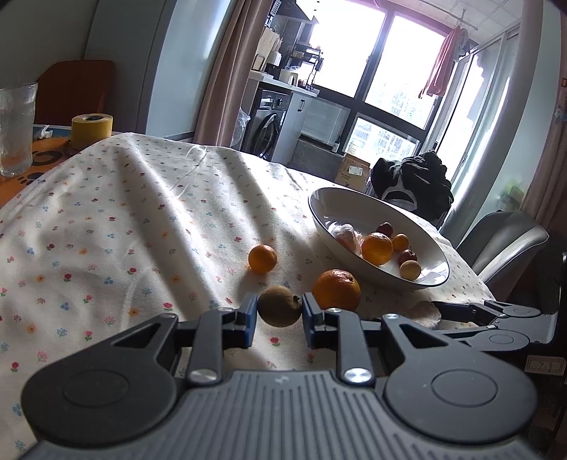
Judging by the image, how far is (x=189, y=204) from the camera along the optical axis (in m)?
0.29

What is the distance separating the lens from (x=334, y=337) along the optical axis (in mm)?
97

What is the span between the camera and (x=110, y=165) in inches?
11.67

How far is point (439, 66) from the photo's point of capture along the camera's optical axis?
1480 millimetres

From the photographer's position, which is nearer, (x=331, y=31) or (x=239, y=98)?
(x=239, y=98)

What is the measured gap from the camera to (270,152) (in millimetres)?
2108

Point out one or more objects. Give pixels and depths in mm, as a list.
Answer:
- small brown fruit [279, 306]: 132 mm
- cloth-covered worktop [124, 219]: 229 mm

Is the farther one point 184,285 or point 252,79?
point 252,79

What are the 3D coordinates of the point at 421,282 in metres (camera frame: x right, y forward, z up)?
(0.168, 0.279, -0.056)

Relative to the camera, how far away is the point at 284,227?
291 millimetres

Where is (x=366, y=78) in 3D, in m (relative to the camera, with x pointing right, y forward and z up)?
(0.888, 2.268, 1.630)

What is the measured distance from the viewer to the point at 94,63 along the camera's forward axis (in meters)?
0.66

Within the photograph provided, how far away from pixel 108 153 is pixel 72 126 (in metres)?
0.11

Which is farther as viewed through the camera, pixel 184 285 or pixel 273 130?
pixel 273 130

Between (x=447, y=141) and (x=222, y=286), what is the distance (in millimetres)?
2220

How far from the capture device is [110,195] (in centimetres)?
25.1

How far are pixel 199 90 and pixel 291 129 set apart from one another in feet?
4.89

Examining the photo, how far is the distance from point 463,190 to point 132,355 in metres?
1.50
